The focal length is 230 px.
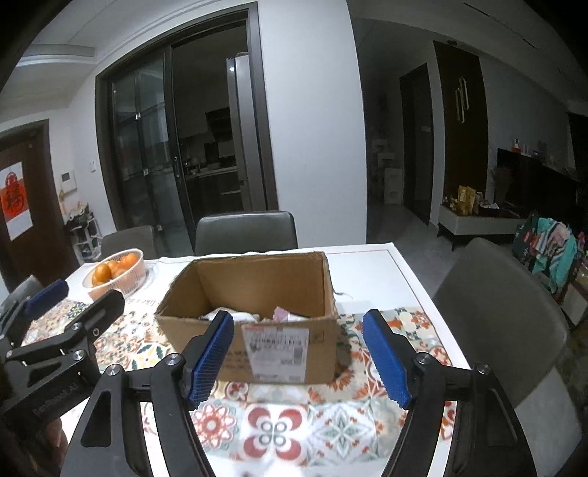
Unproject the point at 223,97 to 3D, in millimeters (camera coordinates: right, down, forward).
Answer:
(-1121, -2372, 2739)

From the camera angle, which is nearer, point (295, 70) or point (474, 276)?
point (474, 276)

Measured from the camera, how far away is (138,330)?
410 mm

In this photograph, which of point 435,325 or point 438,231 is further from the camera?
point 438,231

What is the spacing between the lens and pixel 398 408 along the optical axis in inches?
9.33

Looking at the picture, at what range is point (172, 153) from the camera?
137.8 centimetres

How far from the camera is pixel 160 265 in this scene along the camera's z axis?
684 mm

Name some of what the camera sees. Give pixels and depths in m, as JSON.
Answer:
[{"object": "cardboard box", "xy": [257, 289], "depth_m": 0.384}]

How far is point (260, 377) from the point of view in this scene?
0.287 metres

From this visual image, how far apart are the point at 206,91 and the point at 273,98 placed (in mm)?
2559

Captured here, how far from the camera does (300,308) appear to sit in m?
0.401

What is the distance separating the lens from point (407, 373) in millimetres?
69

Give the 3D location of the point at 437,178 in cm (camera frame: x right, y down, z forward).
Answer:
(158.4, -84.5, 211.0)

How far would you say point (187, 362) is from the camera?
7.5cm

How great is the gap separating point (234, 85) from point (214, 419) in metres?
1.835

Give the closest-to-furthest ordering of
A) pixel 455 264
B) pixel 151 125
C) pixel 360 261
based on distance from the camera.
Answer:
pixel 455 264, pixel 360 261, pixel 151 125

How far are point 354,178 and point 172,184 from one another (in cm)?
134.6

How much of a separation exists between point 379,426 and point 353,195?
1352mm
